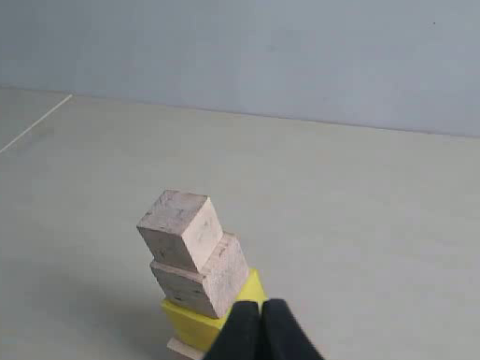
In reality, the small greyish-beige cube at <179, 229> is 2.1 inches wide.
